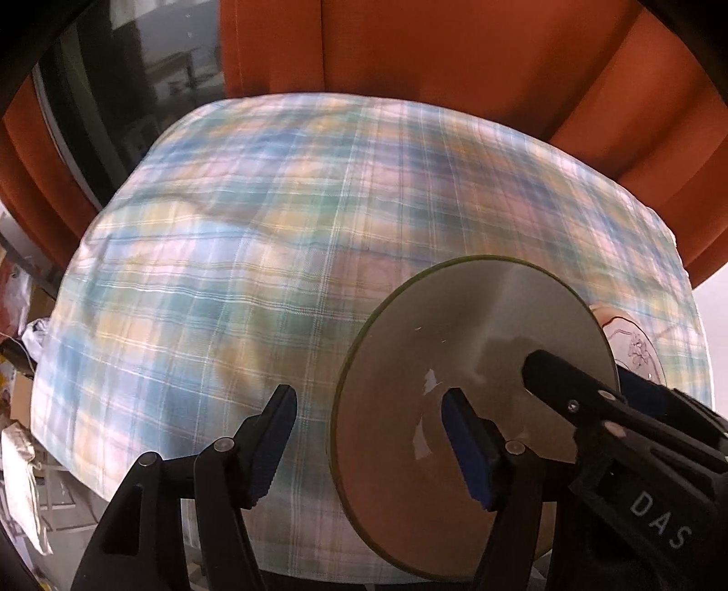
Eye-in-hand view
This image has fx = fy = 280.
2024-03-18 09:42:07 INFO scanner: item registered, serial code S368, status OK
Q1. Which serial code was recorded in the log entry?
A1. The recorded serial code was S368.

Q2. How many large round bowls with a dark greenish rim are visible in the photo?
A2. There is one such bowl.

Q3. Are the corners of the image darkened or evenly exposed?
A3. The corners of the image are darkened.

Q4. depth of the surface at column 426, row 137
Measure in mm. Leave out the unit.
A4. 321

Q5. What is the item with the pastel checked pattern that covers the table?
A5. It is a tablecloth.

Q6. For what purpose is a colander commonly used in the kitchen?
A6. A colander is commonly used to drain water from foods such as pasta or washed vegetables.

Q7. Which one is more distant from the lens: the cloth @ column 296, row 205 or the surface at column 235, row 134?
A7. surface at column 235, row 134

